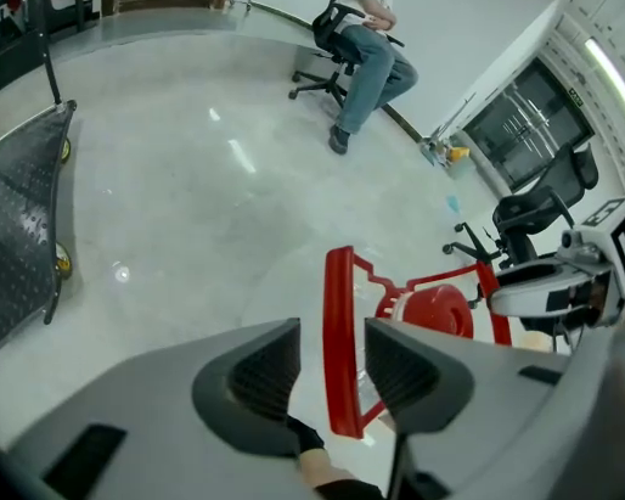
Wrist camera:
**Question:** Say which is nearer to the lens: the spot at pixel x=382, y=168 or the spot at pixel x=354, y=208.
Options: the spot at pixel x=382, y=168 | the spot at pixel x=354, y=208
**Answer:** the spot at pixel x=354, y=208

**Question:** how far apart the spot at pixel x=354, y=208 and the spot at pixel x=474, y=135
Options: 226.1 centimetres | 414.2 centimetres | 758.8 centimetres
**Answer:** 414.2 centimetres

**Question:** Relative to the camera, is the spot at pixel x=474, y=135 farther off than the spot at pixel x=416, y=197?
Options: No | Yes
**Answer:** Yes

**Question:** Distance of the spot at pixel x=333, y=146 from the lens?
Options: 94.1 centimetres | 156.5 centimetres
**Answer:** 94.1 centimetres

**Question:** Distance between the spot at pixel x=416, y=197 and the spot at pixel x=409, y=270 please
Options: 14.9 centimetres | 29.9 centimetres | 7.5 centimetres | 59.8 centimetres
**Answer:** 59.8 centimetres

